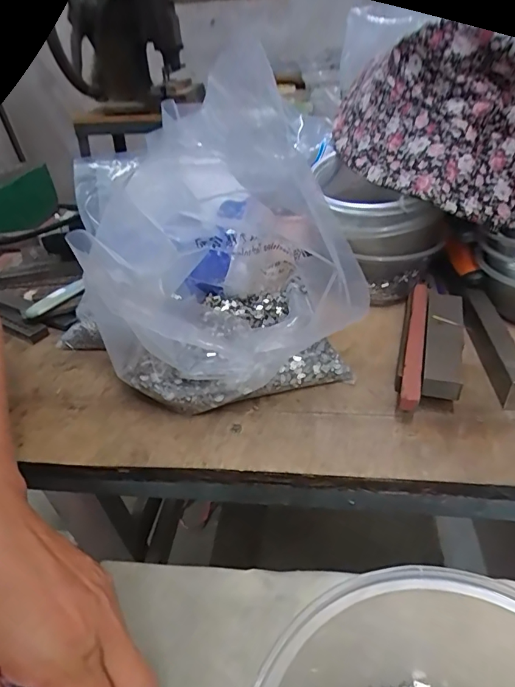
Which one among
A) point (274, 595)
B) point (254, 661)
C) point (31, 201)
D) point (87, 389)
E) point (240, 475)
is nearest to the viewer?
point (254, 661)

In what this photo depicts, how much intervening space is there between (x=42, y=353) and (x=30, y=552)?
0.237m

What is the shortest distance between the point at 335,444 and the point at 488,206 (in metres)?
0.212

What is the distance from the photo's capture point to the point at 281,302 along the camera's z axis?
1.243 ft

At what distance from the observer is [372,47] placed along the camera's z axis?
1.950 feet

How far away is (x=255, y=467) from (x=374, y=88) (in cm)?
32.6

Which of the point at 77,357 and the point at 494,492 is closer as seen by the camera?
the point at 494,492

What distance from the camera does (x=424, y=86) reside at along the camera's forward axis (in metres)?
0.338

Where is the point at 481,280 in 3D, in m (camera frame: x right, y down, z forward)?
(0.184, -0.052, 0.375)

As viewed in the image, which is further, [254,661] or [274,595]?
[274,595]

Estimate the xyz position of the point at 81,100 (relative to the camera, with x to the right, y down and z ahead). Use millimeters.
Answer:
(-929, -1286, 2413)

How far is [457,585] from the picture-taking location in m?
0.178

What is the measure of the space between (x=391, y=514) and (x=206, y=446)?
145mm

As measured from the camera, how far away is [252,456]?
28.8cm

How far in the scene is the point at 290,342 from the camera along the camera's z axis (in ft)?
1.063

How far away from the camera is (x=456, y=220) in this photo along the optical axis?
342 millimetres

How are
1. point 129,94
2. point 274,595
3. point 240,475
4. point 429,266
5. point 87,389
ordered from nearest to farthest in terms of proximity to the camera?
point 274,595 → point 240,475 → point 87,389 → point 429,266 → point 129,94

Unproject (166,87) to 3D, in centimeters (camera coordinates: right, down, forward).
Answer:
(-28.0, -78.7, 140.3)

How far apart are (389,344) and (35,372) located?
29.5cm

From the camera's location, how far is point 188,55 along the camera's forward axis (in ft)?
6.630

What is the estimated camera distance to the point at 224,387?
314 millimetres

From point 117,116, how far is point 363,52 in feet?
3.527

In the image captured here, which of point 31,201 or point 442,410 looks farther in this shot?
point 31,201
